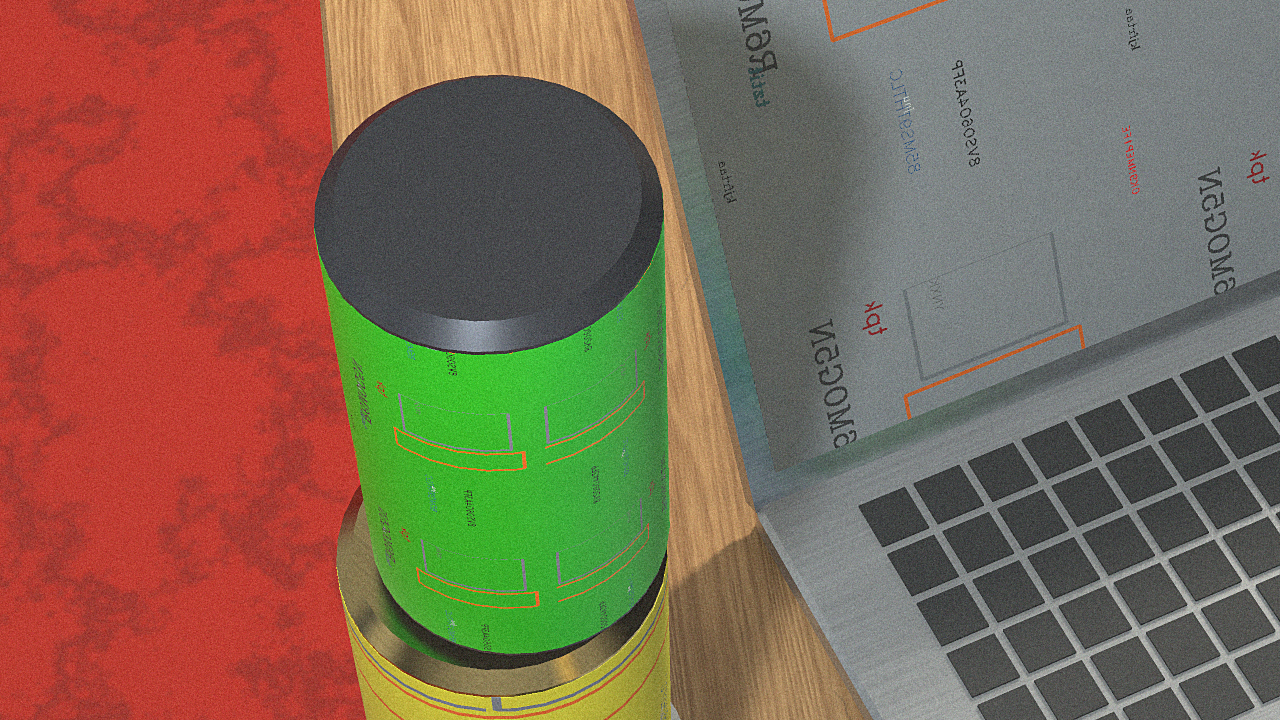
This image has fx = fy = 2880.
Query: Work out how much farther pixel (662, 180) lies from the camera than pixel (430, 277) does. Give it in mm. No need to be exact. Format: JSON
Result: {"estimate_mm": 447}
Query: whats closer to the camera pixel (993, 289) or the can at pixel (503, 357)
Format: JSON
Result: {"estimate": "can at pixel (503, 357)"}
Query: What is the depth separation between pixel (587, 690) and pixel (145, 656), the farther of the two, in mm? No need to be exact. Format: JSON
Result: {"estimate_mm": 1056}
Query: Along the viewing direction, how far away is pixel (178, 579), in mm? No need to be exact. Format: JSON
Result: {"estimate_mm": 1717}
